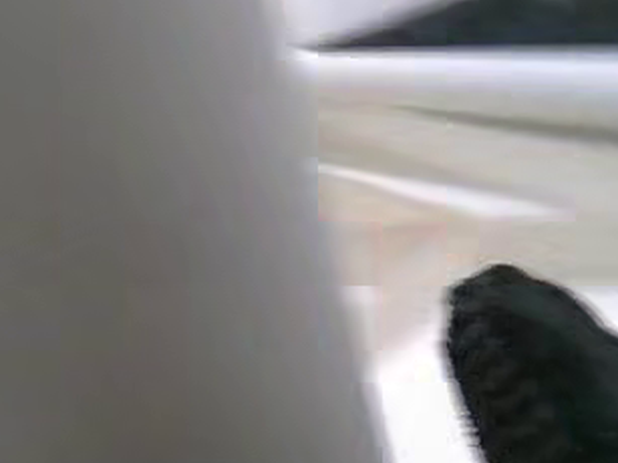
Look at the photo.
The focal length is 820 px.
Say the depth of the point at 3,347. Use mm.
About 59 millimetres

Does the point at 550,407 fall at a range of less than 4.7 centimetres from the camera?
No

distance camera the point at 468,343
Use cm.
About 9 centimetres

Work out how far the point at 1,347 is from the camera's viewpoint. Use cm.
About 6 centimetres

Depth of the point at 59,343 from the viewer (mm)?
About 58 millimetres

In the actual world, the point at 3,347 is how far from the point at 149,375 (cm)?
About 1 centimetre

